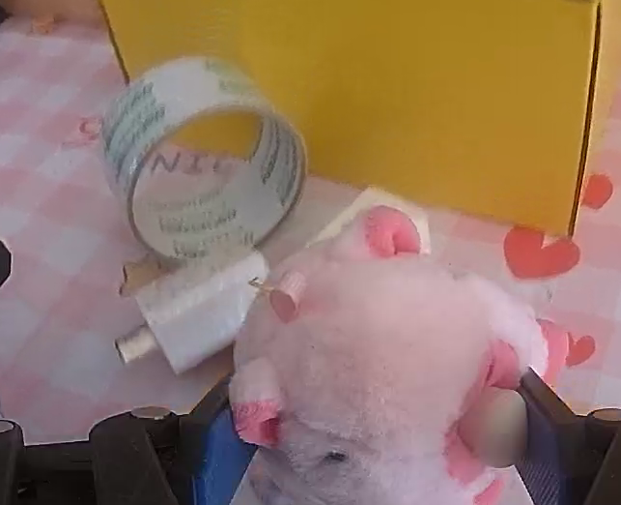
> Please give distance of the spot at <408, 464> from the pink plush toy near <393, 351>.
1.9 cm
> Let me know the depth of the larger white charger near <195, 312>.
26.4 cm
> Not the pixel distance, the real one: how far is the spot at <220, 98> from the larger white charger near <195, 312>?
8.3 cm
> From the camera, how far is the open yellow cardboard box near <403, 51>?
27.2 cm
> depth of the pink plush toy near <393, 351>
11.0 cm
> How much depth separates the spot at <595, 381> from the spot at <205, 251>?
6.9 cm
